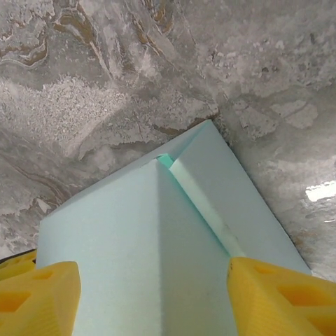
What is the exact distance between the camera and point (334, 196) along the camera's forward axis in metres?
0.125

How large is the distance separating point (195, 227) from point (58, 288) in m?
0.053

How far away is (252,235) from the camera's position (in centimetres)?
12.2

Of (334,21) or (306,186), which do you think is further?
(306,186)

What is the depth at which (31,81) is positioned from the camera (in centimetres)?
18.8

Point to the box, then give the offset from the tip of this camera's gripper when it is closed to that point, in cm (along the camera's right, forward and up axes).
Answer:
[149,231], offset (-0.2, 0.8, 1.2)

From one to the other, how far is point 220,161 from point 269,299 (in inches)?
2.73

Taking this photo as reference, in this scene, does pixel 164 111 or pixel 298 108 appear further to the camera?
pixel 164 111

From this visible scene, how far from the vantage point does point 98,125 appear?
0.177 metres

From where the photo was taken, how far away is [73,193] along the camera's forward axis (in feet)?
0.780

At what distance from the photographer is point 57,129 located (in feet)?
0.661

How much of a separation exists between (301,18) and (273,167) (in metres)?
0.062

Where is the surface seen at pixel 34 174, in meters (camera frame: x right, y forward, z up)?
(-0.130, 0.257, -0.006)

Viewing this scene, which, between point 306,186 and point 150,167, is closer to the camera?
point 150,167

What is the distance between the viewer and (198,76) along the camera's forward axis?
12.7 centimetres

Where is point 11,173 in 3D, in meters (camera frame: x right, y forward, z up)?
(-0.168, 0.282, -0.006)

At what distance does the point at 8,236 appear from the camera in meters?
0.405

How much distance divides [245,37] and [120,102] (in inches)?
3.03
